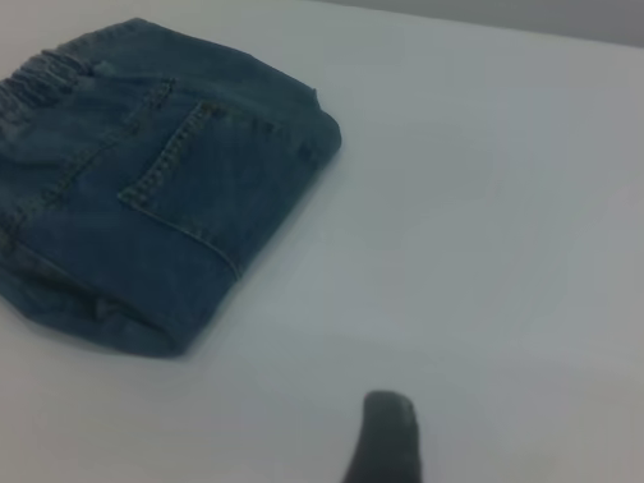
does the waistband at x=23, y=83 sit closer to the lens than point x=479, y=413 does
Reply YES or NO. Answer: NO
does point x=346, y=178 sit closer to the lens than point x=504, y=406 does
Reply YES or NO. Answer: NO
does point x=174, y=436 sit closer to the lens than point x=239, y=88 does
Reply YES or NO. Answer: YES
